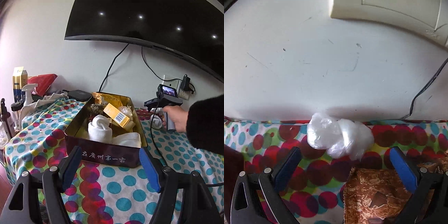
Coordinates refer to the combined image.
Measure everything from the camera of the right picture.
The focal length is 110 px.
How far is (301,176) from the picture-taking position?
0.101 m

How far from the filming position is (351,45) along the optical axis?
7.2cm

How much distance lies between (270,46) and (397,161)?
159mm

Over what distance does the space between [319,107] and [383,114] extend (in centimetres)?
9.5

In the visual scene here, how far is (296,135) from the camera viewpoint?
13.1cm

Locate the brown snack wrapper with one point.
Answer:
(376,193)

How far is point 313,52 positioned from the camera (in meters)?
0.078

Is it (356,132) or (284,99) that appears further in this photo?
(284,99)

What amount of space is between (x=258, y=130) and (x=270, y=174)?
114mm

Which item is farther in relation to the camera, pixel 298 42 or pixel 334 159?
pixel 334 159

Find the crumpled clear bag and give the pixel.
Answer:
[338, 137]

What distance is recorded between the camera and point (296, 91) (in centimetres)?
11.7

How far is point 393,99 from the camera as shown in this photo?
12.2cm

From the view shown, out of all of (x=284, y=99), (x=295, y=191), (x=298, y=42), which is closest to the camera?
(x=298, y=42)

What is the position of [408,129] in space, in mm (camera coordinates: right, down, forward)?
(103, 24, 124)

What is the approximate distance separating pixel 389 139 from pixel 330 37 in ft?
0.423

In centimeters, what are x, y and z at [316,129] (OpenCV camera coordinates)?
(-2.0, 1.8, 10.4)

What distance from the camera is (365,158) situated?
0.109 meters

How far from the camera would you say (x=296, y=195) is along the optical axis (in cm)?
8.7
